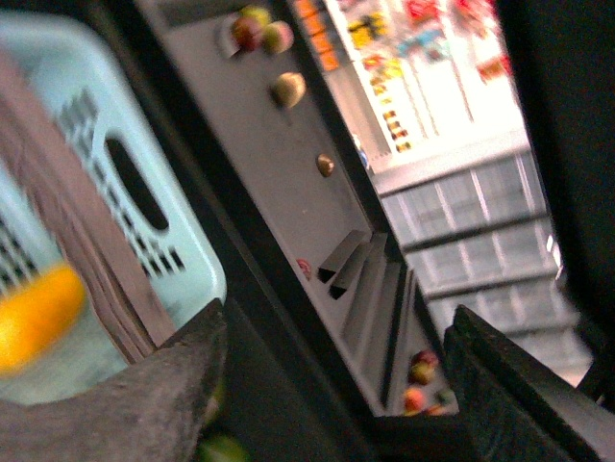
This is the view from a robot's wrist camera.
Measured sideways from the fingers, the position of the handle at (78, 242) is 10.7 cm to the left.
The handle at (78, 242) has a depth from the camera of 16.4 cm.
